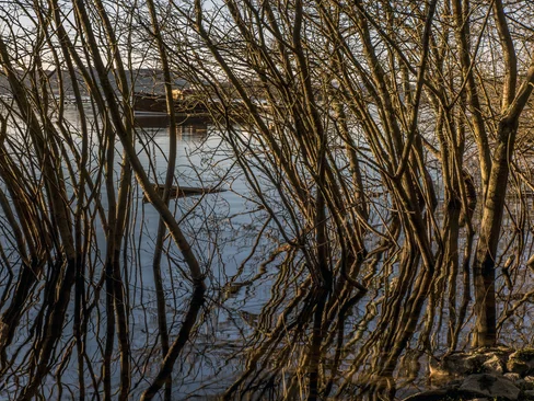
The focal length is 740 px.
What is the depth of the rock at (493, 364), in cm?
487.9
